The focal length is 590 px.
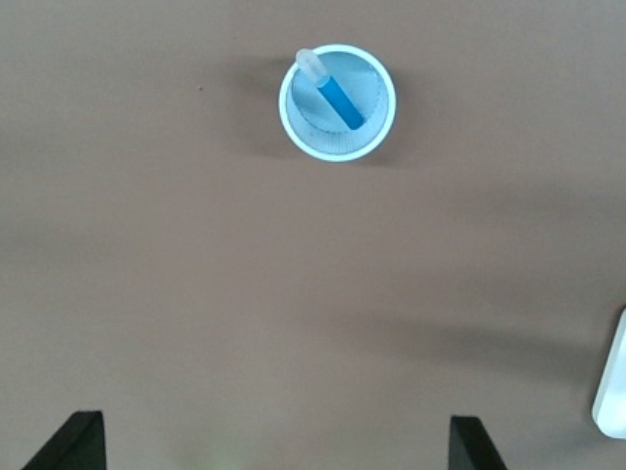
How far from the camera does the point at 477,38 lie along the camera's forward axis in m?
0.518

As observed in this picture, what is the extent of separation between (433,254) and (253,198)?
189mm

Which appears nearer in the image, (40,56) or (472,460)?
(472,460)

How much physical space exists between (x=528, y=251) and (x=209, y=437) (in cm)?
40.7

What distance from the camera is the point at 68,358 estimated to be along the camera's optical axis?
2.113 feet

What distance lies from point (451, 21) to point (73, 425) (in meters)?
0.477

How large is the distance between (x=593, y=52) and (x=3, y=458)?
77.0 centimetres

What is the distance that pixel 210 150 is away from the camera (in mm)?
561

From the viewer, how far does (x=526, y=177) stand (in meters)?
0.561

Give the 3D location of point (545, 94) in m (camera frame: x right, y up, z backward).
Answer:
(0.215, 0.130, -0.533)

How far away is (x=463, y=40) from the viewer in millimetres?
519

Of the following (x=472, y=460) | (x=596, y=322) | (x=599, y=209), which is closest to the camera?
(x=472, y=460)

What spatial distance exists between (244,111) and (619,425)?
1.694ft

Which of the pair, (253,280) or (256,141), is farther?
(253,280)

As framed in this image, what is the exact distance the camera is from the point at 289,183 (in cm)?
57.0

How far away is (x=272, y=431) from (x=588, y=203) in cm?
41.8

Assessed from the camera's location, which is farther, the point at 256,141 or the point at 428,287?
the point at 428,287

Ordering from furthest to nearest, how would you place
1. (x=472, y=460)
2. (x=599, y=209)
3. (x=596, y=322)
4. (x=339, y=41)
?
(x=596, y=322) > (x=599, y=209) > (x=339, y=41) > (x=472, y=460)

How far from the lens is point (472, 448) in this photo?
130mm

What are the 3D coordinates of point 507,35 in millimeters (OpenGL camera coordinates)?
(175, 180, -517)

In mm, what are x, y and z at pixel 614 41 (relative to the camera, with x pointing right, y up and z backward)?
(272, 175, -516)

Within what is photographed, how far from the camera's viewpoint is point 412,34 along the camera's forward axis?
1.702 ft

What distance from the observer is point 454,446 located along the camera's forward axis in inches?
5.61
